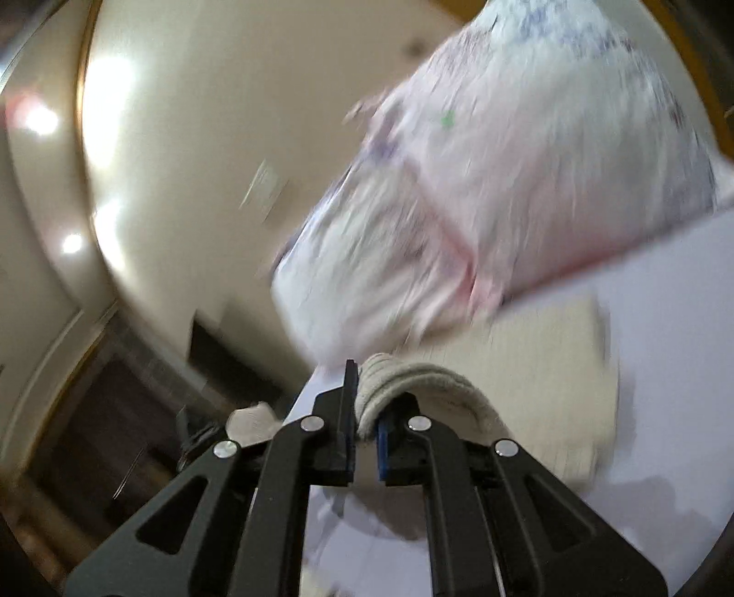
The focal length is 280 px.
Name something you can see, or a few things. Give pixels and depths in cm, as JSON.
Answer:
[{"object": "flat beige panel", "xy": [541, 367], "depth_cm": 26.6}]

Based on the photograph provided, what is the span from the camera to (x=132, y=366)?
2.018 metres

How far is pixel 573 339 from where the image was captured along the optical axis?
0.249m

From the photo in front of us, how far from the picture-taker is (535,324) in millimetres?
310

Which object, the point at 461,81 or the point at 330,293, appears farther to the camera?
the point at 330,293

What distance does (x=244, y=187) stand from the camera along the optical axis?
0.650 metres

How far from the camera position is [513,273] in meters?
0.341

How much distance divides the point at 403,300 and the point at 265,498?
423 mm

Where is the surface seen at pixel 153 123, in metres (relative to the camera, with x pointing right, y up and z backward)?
(-0.703, 0.586, -0.591)

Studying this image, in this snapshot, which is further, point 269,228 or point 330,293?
point 269,228

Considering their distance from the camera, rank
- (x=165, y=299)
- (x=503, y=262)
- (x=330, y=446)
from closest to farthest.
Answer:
(x=330, y=446), (x=503, y=262), (x=165, y=299)

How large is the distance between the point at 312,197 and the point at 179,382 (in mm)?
2543

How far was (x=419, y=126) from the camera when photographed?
1.078 ft

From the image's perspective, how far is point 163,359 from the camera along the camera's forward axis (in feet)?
7.169

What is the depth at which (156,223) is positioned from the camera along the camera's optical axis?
0.925m

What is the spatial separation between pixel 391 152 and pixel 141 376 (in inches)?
116.01

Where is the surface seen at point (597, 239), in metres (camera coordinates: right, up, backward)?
(0.275, 0.072, -0.244)

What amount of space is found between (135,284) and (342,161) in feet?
6.167
